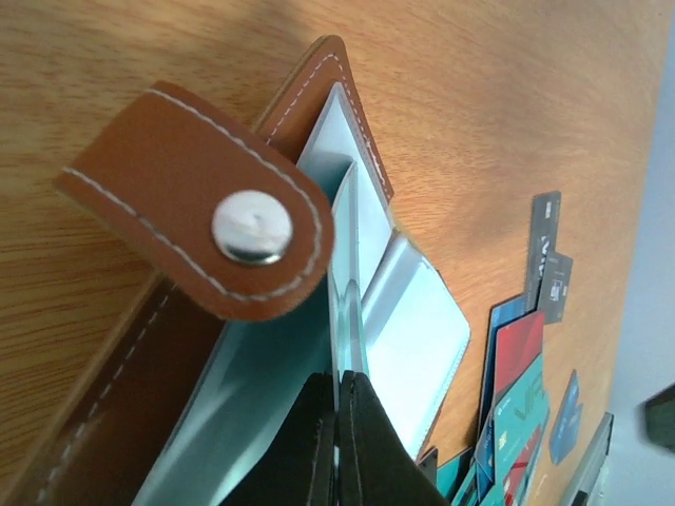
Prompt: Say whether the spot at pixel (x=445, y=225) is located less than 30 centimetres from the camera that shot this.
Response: yes

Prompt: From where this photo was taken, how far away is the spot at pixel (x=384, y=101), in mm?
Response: 135 millimetres.

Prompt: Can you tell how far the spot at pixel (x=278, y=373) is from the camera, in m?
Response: The spot at pixel (x=278, y=373) sits about 0.103 metres away.

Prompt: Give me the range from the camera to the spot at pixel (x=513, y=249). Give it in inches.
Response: 9.5 inches.

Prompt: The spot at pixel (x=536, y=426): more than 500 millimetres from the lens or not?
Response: no

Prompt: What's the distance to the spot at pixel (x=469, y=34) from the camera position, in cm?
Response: 16.8 centimetres.

